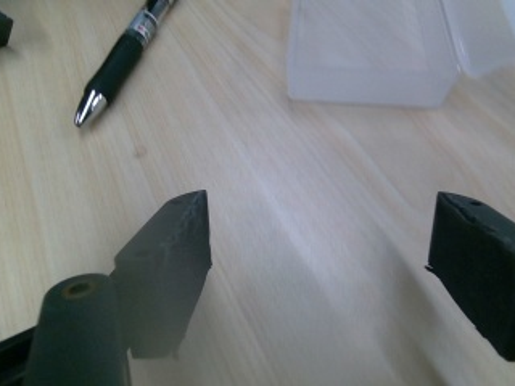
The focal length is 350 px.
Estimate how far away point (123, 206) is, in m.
0.132
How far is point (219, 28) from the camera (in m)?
0.188
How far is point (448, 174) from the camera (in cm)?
13.9
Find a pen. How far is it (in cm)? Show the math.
Pixel: (103, 86)
Endpoints: (110, 52), (132, 67)
Apparent size = sqrt((132 - 110)**2 + (67 - 52)**2) = 27 px
Real size ~ 1.2 cm
Distance from the camera = focal length * real size / apparent size = 350 * 1.2 / 27 = 15.6 cm
